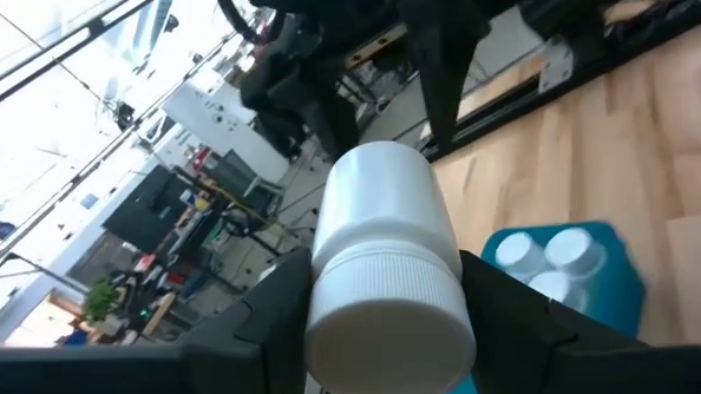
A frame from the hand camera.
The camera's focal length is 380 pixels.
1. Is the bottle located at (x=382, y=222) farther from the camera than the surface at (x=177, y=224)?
no
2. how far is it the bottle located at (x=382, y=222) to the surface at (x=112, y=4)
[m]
3.315 m
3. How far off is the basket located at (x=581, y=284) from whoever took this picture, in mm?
295 mm
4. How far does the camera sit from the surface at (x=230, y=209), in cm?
231.2 cm
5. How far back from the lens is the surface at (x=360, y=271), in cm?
7.8 cm
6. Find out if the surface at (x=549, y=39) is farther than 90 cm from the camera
no
